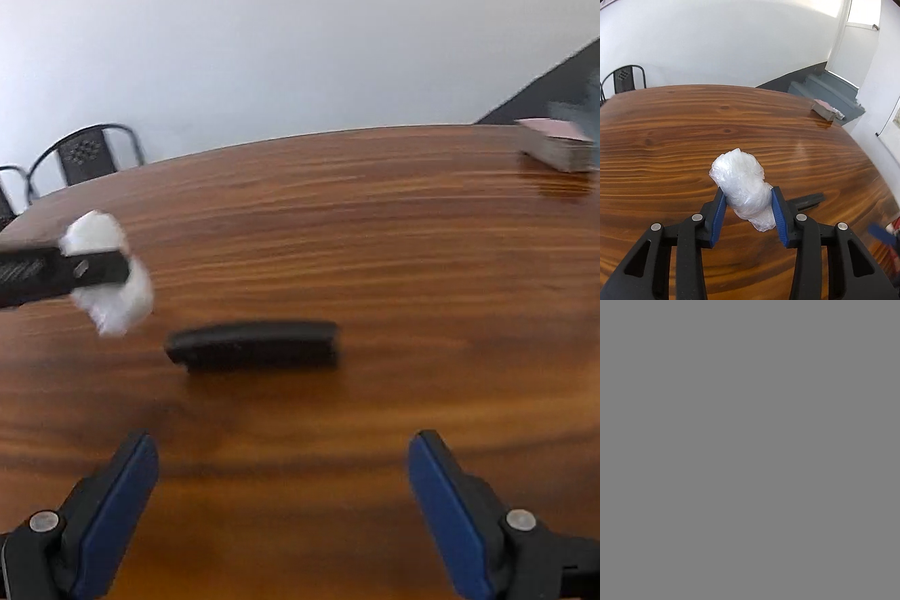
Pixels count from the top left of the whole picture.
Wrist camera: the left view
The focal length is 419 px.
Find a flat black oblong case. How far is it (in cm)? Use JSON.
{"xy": [253, 343], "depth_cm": 23.3}
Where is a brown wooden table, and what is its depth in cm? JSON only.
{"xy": [358, 244], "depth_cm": 33.7}
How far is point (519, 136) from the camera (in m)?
0.462
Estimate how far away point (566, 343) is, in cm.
21.3
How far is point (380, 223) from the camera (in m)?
0.361
